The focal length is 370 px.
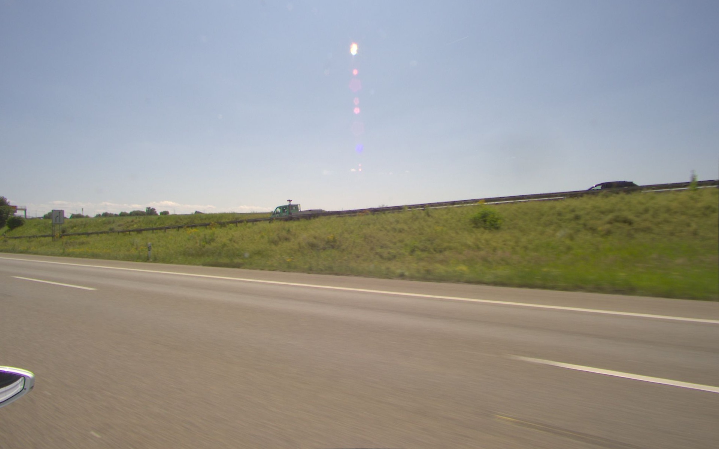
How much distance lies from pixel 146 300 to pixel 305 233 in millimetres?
17514

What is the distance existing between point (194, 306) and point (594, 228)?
17.8 m

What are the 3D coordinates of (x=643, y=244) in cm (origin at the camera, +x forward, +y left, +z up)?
(1451, -1118, -49)

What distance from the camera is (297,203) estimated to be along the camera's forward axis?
3732 cm

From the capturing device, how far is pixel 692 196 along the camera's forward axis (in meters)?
18.7

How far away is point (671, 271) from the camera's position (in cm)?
1136

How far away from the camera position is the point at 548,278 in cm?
1096

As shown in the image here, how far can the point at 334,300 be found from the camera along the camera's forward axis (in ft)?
28.2

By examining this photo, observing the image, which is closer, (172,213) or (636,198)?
(636,198)

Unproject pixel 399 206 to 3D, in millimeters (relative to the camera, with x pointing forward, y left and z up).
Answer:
(27271, -2901, 1787)

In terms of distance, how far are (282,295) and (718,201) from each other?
68.5 feet

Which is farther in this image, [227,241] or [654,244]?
[227,241]

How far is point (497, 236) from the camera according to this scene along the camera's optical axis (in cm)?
1908

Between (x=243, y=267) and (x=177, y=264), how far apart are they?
15.1ft

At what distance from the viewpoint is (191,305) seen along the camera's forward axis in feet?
26.1

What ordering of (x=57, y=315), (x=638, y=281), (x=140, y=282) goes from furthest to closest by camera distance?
(x=140, y=282)
(x=638, y=281)
(x=57, y=315)

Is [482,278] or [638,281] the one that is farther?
[482,278]

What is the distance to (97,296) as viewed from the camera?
906 cm

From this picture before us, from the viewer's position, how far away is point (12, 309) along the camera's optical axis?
7.43 m

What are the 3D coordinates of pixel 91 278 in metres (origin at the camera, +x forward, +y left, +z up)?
(12.86, 9.38, -1.59)

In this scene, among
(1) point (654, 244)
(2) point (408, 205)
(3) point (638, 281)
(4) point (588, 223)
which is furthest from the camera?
(2) point (408, 205)

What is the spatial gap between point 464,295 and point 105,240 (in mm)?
41320

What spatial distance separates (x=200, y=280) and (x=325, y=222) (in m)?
16.1
